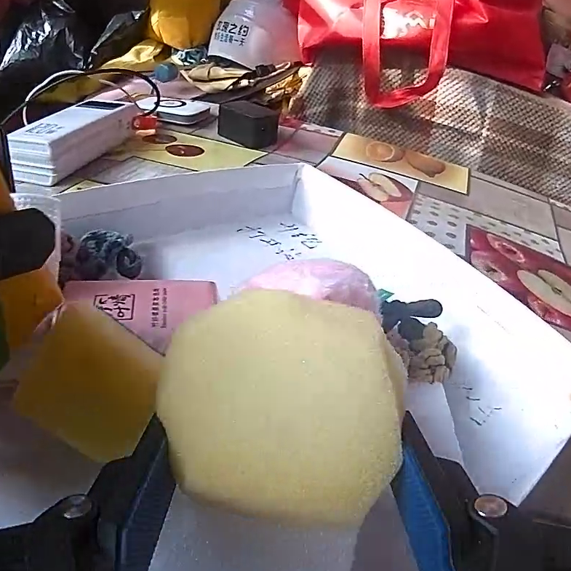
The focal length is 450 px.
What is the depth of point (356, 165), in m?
0.466
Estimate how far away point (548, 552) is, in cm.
6.5
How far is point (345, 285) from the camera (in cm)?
17.2
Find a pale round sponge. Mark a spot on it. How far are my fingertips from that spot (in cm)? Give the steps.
Where the fingertips would meet: at (285, 429), depth ≈ 12.9 cm
Pale round sponge: at (278, 403), depth ≈ 10.4 cm
Ahead = object depth − fingertip depth = 10.4 − 12.9 = -2.5 cm
Right of the fingertips ≈ -0.2 cm
Down from the fingertips ≈ -1.3 cm
Straight-line distance = √(ahead² + right² + down²) = √((-2.5)² + (-0.2)² + (-1.3)²) = 2.8 cm
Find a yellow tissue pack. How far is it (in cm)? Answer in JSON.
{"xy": [88, 387], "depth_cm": 13.0}
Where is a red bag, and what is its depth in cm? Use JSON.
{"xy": [455, 3], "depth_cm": 48.1}
